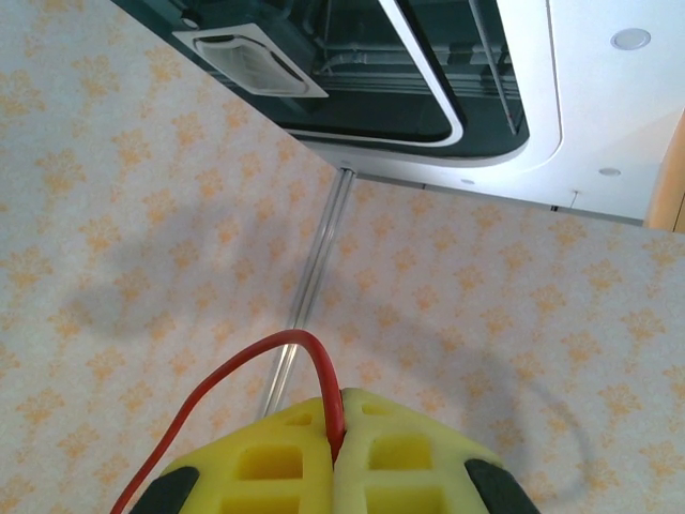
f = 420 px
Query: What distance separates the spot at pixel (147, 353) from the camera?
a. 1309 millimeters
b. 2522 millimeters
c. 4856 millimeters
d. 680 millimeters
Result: d.
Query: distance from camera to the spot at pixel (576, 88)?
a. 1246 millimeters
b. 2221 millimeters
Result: b.
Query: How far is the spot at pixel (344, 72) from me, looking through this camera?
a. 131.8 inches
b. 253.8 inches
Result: a.
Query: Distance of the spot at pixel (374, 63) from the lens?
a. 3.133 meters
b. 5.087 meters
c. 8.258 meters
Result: a.
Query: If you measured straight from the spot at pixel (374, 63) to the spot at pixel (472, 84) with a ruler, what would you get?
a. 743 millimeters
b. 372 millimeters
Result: a.
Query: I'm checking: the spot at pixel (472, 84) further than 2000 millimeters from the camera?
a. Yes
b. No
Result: a.
